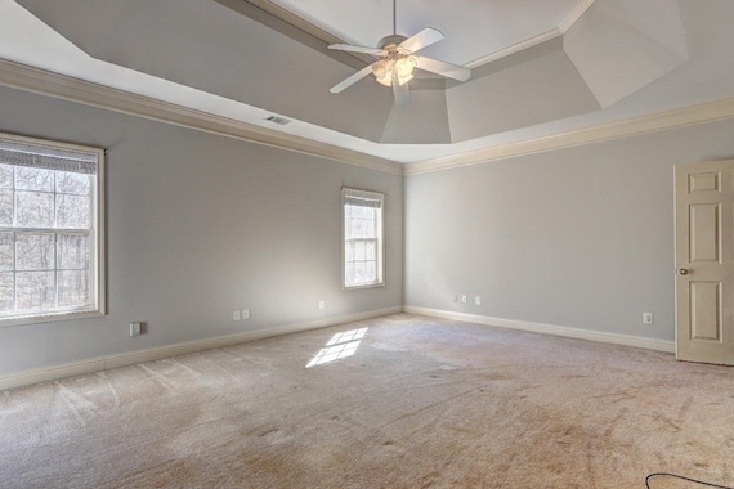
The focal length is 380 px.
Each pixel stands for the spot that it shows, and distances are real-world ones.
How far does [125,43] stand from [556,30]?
3851 mm

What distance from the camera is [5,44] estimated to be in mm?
2832

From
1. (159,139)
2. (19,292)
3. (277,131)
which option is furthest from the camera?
(277,131)

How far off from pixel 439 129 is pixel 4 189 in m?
4.77

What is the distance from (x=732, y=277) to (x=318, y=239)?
15.4ft

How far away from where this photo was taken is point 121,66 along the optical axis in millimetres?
3133

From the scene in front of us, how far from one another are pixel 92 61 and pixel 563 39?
14.1 ft

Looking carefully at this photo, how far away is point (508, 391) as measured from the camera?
3176 mm

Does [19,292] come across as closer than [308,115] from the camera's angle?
Yes

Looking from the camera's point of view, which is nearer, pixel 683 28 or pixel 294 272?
pixel 683 28

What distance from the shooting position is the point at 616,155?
4.77 m

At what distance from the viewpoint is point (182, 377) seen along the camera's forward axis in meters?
3.44

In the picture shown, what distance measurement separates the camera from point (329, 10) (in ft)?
10.7

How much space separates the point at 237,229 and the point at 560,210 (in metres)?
4.29

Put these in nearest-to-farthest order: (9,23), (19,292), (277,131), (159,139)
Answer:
(9,23) → (19,292) → (159,139) → (277,131)

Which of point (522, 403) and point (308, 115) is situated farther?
point (308, 115)

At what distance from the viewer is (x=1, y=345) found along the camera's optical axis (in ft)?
10.1

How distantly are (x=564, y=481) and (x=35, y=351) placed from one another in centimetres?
416

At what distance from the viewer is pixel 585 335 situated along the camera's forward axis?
4.97 m

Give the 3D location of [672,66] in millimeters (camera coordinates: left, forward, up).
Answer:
(-2667, 3376, 1559)

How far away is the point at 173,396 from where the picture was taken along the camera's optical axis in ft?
9.87

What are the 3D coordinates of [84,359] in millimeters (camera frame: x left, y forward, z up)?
(2697, 3500, -1098)

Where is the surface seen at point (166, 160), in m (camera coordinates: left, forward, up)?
(2.20, 4.05, 0.92)
